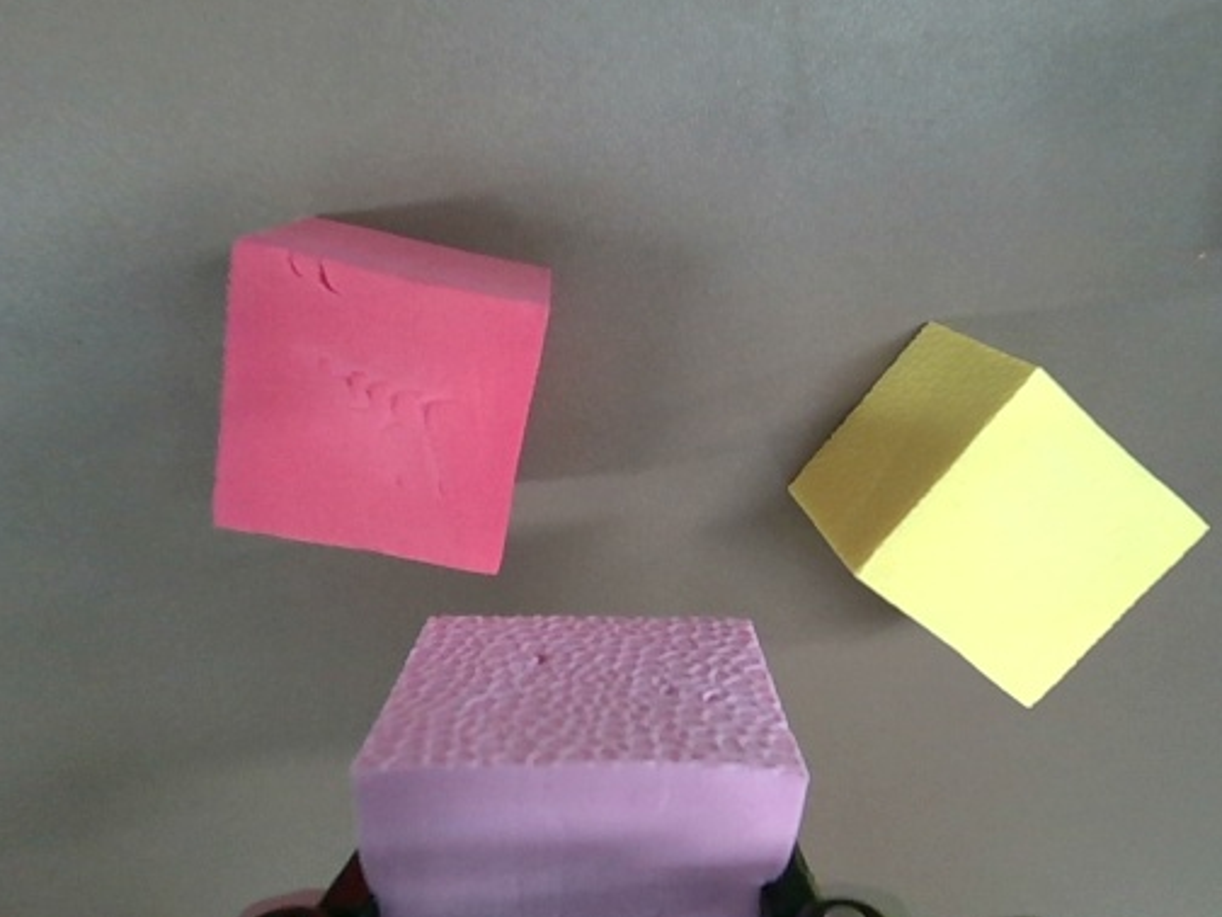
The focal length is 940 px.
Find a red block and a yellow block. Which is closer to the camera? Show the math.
Red block: pixel (374, 391), depth ≈ 19.1 cm
Yellow block: pixel (990, 513), depth ≈ 21.1 cm
Compare the depths: 19.1 < 21.1
Closer to the camera: red block
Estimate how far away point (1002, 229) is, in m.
0.247
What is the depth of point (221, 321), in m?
0.239
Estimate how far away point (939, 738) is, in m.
0.302
